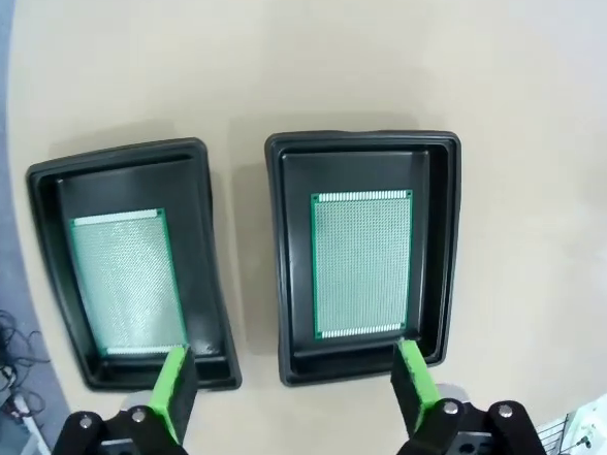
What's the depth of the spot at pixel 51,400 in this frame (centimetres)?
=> Roughly 122.1 cm
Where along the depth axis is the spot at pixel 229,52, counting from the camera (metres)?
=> Roughly 0.239 m
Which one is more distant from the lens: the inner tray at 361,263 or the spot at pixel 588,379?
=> The spot at pixel 588,379
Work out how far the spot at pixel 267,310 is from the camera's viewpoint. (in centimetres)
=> Roughly 28.8 cm
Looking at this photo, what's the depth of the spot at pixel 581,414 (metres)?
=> Roughly 0.580 m
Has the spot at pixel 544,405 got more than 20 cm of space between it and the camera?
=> Yes
